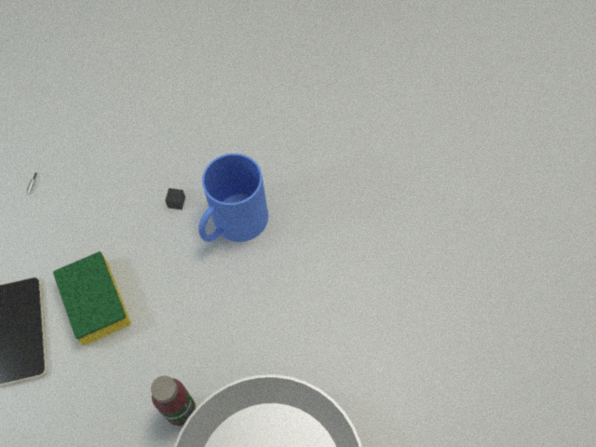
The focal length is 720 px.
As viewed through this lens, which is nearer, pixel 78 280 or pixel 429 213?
pixel 78 280

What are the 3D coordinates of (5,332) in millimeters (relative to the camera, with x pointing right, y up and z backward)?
(-411, -154, -1010)

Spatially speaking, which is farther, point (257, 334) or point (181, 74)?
point (181, 74)

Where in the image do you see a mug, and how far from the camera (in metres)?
[234,187], 1.086 metres

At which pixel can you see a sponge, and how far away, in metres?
[91,298], 1.000 metres

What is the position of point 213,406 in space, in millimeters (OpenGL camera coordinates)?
(-108, -235, -926)

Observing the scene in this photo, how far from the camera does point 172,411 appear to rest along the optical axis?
2.889ft

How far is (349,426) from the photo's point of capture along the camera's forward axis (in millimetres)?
897

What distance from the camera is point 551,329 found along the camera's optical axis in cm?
98.9

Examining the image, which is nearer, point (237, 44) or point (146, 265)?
point (146, 265)

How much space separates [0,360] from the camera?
3.252ft

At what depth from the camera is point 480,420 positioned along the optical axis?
93.6 cm

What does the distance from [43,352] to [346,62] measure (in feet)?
2.18

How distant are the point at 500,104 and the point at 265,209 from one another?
42.9 cm

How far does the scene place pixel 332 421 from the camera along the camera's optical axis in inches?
36.21

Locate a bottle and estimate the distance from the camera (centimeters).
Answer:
(172, 399), 86.9 centimeters

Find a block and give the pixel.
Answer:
(175, 198)

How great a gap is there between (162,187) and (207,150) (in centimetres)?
9.4

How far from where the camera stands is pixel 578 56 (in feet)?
3.96

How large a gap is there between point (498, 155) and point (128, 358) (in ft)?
2.08

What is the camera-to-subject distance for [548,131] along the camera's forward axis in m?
1.14
